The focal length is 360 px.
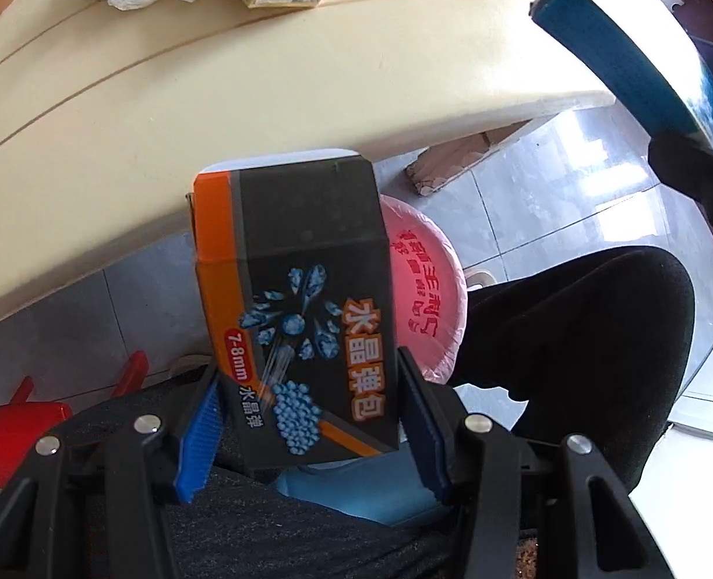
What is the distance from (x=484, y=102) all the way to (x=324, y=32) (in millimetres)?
125

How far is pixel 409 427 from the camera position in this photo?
0.321ft

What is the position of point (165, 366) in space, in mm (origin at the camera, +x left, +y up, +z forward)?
(365, -156, 611)

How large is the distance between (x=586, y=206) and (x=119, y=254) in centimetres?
101.2

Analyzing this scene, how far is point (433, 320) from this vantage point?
47.4cm

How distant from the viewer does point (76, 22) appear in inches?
6.31

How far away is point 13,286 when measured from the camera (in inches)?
6.27

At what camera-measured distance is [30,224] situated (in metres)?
0.161

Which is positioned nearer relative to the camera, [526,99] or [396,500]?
[526,99]

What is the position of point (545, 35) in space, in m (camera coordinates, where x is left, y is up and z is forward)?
(-0.192, 0.237, 0.244)

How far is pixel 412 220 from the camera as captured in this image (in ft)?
1.369

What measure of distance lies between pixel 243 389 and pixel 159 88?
204 mm

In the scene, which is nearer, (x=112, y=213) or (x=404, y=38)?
(x=112, y=213)

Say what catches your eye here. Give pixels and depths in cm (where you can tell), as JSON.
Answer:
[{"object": "red stool", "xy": [18, 435]}, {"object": "pink-lined bin", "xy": [425, 295], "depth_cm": 50.7}]

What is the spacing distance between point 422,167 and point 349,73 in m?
0.451

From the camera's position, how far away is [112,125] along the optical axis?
0.569 ft

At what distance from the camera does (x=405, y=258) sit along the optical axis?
20.53 inches

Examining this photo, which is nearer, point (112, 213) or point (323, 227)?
point (323, 227)
